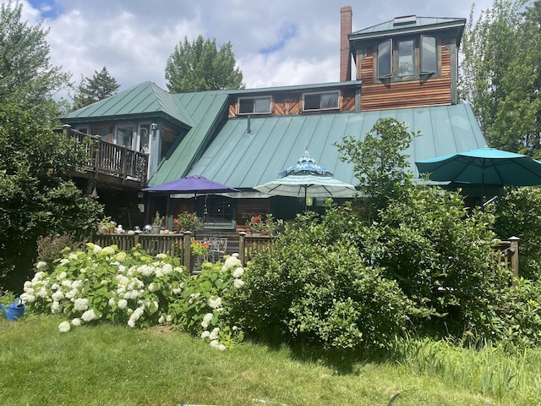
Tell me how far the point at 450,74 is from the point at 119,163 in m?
12.5

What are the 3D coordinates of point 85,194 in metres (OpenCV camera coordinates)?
(-4.52, -0.20, 8.91)

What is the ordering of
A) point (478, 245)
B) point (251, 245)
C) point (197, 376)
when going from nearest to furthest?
point (197, 376) → point (478, 245) → point (251, 245)

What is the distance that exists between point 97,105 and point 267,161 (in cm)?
789

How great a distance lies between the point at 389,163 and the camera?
5.29 metres

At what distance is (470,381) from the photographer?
3516 mm

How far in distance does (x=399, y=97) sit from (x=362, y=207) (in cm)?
1076

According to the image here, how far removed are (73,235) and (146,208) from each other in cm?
617

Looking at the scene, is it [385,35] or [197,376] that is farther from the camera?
[385,35]

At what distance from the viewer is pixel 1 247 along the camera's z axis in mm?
6828

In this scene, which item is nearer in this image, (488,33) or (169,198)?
(169,198)

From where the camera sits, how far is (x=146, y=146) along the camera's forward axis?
44.8ft

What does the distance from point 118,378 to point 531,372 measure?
13.2 ft

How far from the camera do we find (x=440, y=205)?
467 centimetres

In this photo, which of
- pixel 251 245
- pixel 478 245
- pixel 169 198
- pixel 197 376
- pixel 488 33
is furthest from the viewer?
pixel 488 33

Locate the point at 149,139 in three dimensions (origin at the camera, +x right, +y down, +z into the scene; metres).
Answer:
(-4.56, -2.37, 13.69)

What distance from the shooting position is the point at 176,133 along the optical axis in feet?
48.4

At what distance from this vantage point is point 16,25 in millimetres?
24438

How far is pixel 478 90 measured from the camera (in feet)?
69.7

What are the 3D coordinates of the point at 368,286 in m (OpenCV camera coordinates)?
(1.03, 0.88, 3.85)

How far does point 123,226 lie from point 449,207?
12092 mm

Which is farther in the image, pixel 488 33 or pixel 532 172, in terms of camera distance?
pixel 488 33

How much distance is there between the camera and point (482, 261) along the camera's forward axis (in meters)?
4.26
